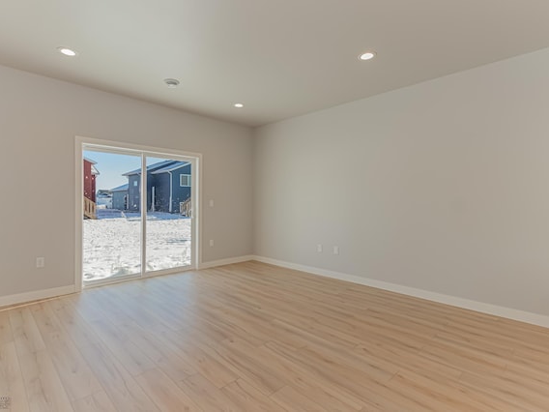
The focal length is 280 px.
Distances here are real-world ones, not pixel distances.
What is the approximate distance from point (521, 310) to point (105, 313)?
4548 millimetres

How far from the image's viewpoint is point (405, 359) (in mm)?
2276

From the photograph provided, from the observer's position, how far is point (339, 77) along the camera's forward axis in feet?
11.8

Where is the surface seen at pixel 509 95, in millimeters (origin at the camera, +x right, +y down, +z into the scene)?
(2594, -1225, 3196)

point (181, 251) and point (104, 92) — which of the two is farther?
point (181, 251)

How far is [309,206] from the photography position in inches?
199

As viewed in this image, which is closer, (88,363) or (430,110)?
(88,363)

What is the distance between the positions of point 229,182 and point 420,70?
12.1 ft

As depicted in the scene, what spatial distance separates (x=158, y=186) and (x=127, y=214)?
694mm

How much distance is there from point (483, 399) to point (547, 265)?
6.52ft

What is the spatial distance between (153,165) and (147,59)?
197 centimetres

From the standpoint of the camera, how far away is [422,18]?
2438mm

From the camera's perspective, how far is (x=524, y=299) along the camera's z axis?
122 inches

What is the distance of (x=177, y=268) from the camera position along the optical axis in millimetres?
4911

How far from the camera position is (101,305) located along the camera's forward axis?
10.7 feet

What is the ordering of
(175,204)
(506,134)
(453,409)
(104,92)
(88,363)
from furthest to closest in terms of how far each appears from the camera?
(175,204) > (104,92) > (506,134) > (88,363) > (453,409)

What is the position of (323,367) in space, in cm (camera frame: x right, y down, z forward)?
(36, 123, 212)

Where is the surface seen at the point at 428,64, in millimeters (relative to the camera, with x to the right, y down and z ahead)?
(1761, -1628, 3270)

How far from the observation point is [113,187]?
418 centimetres

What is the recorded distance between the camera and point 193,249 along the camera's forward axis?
5.16 meters

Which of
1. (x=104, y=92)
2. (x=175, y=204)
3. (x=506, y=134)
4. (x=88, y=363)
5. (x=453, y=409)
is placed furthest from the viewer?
(x=175, y=204)

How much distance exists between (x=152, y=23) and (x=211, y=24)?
523mm

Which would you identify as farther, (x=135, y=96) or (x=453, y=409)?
(x=135, y=96)
